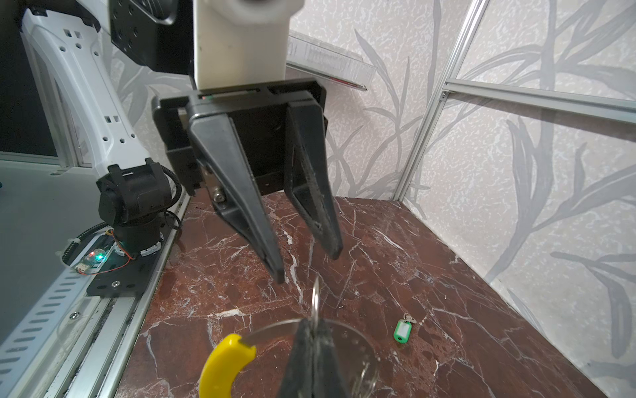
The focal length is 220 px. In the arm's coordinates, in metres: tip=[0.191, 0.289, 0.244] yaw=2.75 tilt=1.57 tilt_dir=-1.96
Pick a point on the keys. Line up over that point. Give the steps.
Keys: pixel (401, 331)
Spot straight below the gripper: below the picture
Gap right in the picture: about 0.212 m
Gap up in the picture: about 0.180 m
Picture right, in the arm's axes = (cos(yaw), sin(yaw)) = (cos(2.75), sin(2.75)) = (-0.924, 0.382)
Picture up, in the arm's axes = (-sin(yaw), cos(yaw)) = (-0.382, -0.924)
Move = gap right * picture right + gap up * picture up = 0.212 * (-0.924, 0.382) + 0.180 * (-0.382, -0.924) = (-0.265, -0.085) m
New position = tip + move = (0.191, 0.289) + (-0.265, -0.085) = (-0.074, 0.204) m
Length of the move = sqrt((-0.265)^2 + (-0.085)^2) = 0.278 m
Lined up already (within 0.02 m)? 0.278 >= 0.02, so no
